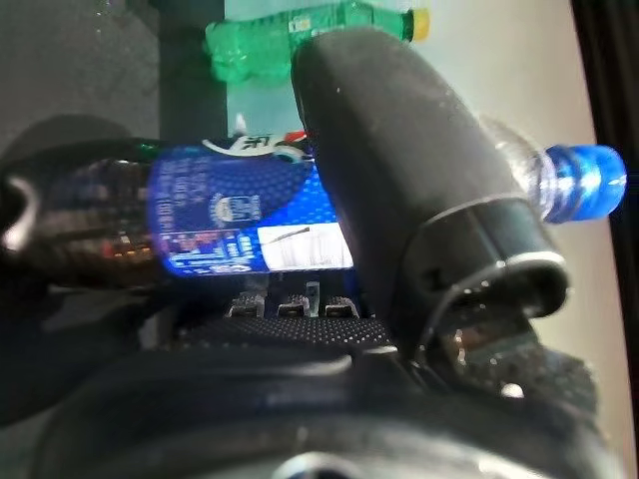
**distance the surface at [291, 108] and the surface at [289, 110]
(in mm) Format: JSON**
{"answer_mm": 3}

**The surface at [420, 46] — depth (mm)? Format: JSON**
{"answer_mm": 316}

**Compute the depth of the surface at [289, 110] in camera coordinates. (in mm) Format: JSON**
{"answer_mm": 324}

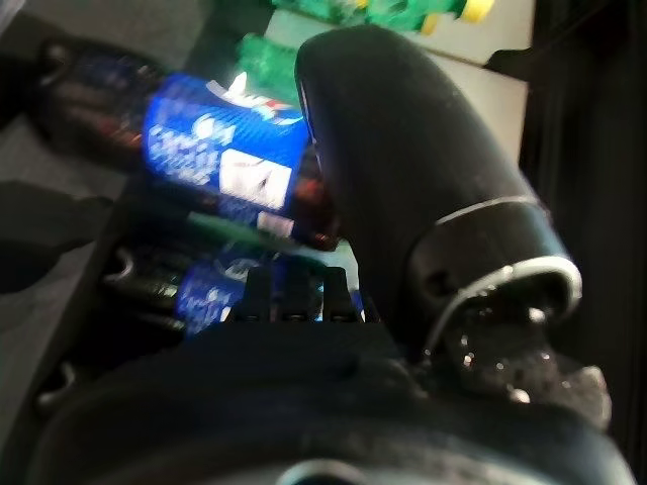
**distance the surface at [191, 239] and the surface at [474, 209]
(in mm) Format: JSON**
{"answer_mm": 232}

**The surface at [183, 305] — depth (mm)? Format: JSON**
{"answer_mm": 243}

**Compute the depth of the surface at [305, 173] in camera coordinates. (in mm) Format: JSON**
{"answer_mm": 141}

